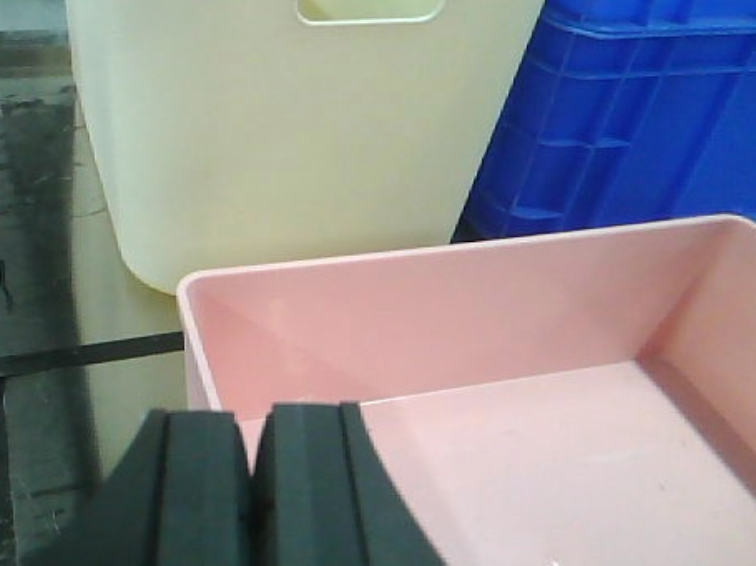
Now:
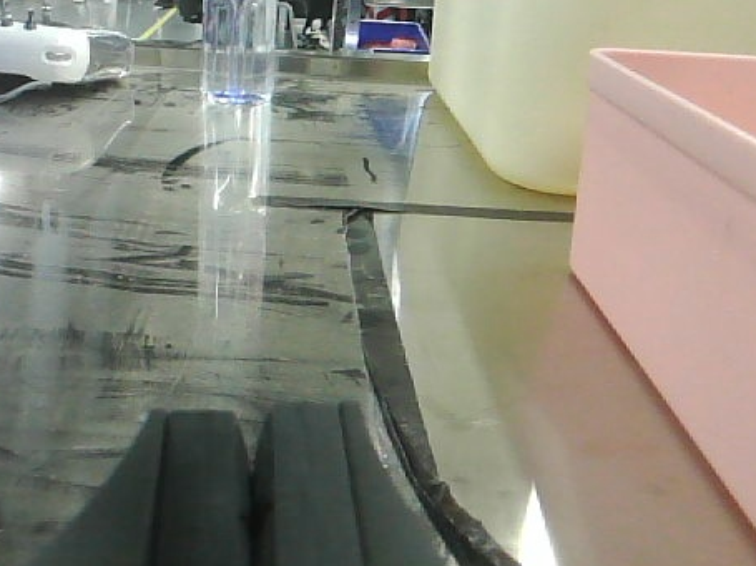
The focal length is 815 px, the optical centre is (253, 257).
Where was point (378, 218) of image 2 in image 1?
[10, 392]
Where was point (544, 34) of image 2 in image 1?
[152, 178]
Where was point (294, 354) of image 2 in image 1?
out of view
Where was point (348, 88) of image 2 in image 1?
out of view
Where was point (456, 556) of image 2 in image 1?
out of view
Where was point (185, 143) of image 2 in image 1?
out of view
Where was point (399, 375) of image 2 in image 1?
out of view
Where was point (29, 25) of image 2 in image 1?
out of view
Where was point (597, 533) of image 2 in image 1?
out of view
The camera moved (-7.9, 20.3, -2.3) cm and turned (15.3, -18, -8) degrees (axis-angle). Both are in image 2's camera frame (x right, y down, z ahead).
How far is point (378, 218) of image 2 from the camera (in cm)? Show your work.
Match in image 1: (10, 392)
Lens distortion: small
With the camera's turn undone = (10, 392) rotated by (-15.3, 18, 8) degrees = (233, 601)
Disparity in y = 601 − 218 = 383 px
Pixels from centre = 601 − 257 = 344 px
Depth = (focal length × move down − pixels from centre × move ahead) ÷ disparity = (815 × 20.3 − 344 × (-2.3)) ÷ 383 = (16544.5 − (-791.2)) ÷ 383 = 17335.7 ÷ 383 = 45.3 cm
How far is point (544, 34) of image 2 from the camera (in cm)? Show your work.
Match in image 1: (152, 178)
Lens distortion: small
With the camera's turn undone = (152, 178) rotated by (-15.3, 18, 8) degrees = (408, 403)
Disparity in y = 403 − 34 = 369 px
Pixels from centre = 403 − 257 = 146 px
Depth = (focal length × move down − pixels from centre × move ahead) ÷ disparity = (815 × 20.3 − 146 × (-2.3)) ÷ 369 = (16544.5 − (-335.8)) ÷ 369 = 16880.3 ÷ 369 = 45.7 cm
